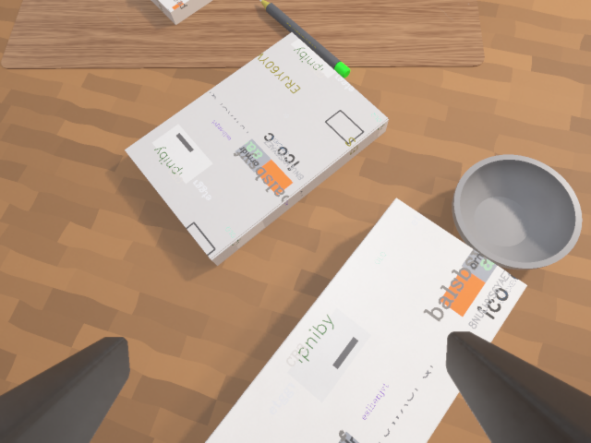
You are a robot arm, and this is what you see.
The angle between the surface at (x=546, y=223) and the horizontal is 39 degrees.
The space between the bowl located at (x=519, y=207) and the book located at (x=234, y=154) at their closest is 72 mm.
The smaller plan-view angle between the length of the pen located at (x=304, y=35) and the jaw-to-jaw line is 50 degrees.
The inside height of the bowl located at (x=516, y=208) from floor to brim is 25 mm.
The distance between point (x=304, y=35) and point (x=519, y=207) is 229 mm.
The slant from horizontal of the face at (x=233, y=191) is 0 degrees.
